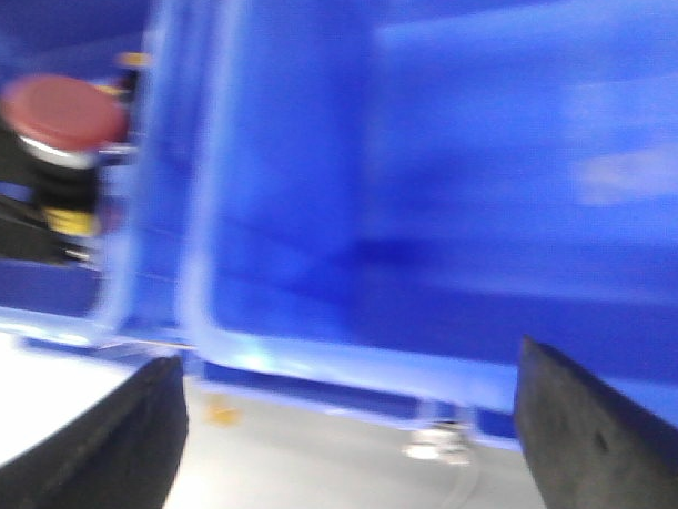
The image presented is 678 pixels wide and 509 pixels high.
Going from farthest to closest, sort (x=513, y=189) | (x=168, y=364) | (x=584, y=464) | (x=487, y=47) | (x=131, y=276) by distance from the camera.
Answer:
(x=487, y=47) > (x=513, y=189) > (x=131, y=276) > (x=168, y=364) > (x=584, y=464)

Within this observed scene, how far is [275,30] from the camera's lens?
11.98 inches

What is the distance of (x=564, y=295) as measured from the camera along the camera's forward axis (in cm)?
30.9

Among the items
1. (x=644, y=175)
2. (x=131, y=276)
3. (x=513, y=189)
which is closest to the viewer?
(x=131, y=276)

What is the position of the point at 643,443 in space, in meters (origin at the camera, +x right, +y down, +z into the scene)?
(0.042, 0.026, 0.076)

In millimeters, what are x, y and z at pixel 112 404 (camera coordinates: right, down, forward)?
(-38, 25, 93)

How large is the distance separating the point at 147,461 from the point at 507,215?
0.933ft

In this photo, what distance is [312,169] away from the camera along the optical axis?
33.4cm

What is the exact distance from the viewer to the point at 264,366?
223mm

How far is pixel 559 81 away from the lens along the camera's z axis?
13.69 inches

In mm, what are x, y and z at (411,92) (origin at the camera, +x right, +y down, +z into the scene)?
(53, -119, 397)

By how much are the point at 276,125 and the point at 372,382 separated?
0.16m

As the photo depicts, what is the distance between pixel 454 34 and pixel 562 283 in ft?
0.65

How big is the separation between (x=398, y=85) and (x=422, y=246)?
129 mm

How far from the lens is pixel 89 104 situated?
200 mm

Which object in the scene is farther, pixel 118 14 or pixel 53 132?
pixel 118 14

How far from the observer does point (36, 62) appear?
62.8cm

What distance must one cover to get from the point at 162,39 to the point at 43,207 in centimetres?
13.5

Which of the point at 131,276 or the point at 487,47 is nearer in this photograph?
the point at 131,276

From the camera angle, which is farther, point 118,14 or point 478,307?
point 118,14

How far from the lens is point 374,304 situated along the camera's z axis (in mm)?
363

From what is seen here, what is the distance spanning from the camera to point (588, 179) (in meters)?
0.32

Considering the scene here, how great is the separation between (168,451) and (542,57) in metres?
0.35
